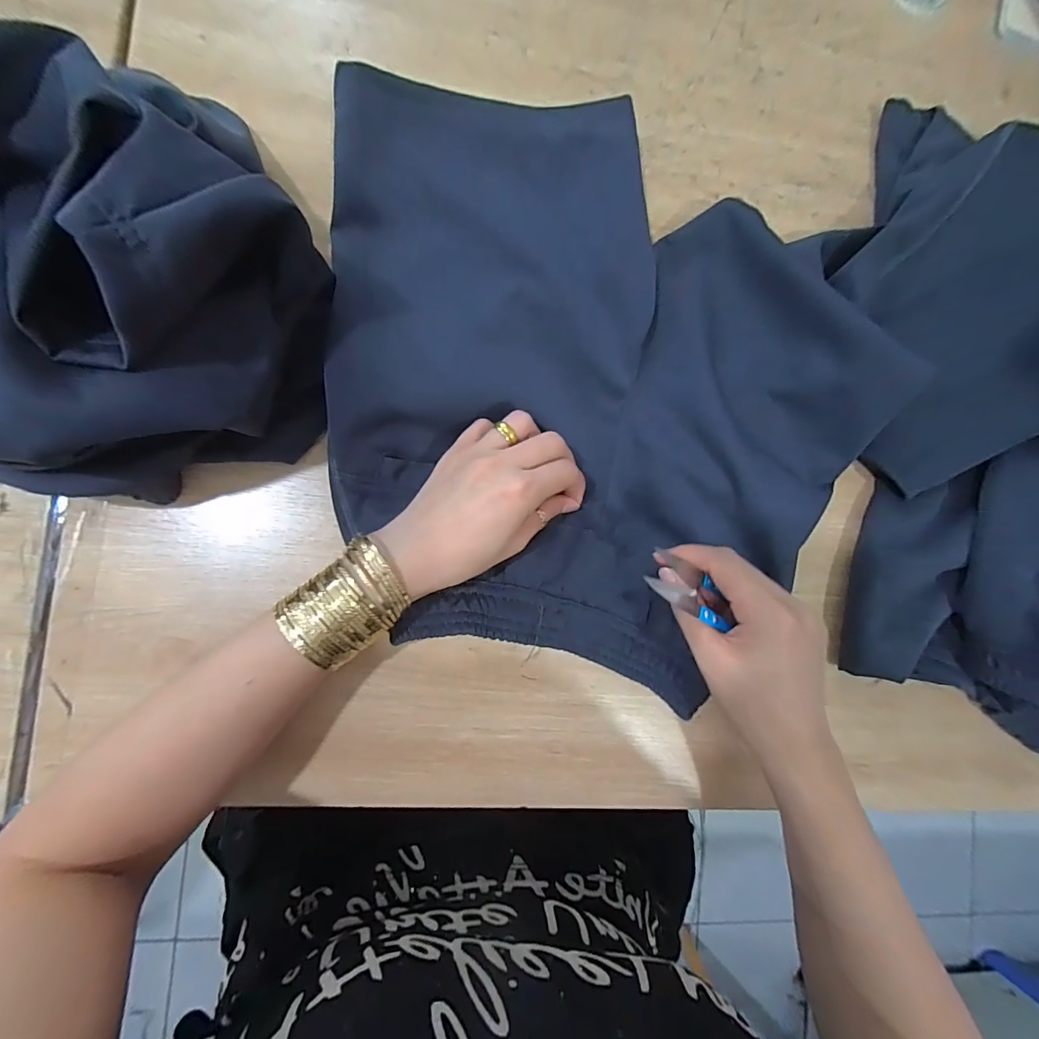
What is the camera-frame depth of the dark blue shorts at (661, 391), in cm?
30.8
